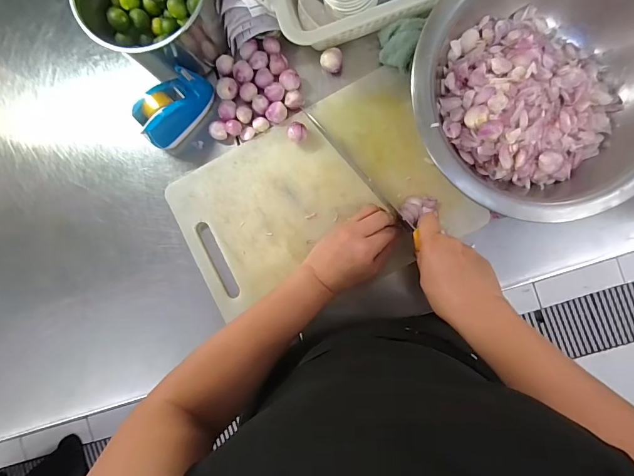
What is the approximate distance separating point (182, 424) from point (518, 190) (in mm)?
467

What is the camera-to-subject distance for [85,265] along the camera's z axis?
1.795ft

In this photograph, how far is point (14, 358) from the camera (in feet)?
1.799

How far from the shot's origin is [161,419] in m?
0.322

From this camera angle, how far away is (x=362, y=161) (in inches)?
19.35

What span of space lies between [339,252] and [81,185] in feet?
1.348

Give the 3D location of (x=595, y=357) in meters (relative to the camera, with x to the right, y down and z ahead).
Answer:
(1.030, 0.444, 1.338)

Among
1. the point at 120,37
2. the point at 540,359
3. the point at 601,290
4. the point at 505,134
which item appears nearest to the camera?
the point at 540,359

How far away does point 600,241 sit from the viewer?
48.0 cm

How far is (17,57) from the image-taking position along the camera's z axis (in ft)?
1.843

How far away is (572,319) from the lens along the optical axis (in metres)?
1.352

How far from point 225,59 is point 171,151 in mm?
154

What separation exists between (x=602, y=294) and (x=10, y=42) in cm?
178.5

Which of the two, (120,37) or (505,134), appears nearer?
(505,134)

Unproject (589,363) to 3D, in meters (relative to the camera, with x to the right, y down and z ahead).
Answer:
(1.007, 0.465, 1.339)

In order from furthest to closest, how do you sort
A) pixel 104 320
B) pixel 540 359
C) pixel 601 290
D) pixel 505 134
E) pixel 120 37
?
pixel 601 290 > pixel 104 320 > pixel 120 37 > pixel 505 134 > pixel 540 359

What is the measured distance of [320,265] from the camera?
1.490 feet

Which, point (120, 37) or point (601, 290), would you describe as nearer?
point (120, 37)

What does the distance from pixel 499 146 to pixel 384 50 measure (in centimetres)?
20.1

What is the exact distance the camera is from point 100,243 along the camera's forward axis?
0.550 meters

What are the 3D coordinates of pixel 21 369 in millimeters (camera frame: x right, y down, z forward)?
(-451, 201, 553)

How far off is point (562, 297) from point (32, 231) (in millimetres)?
1532
